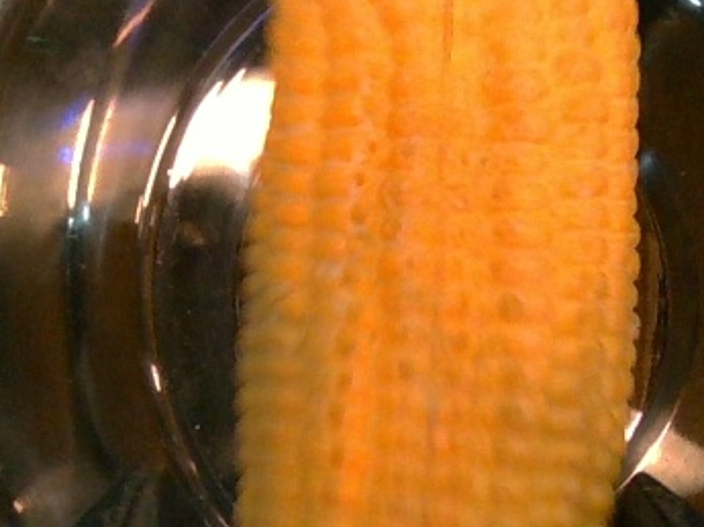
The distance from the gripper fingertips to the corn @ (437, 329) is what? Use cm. 2.8 cm
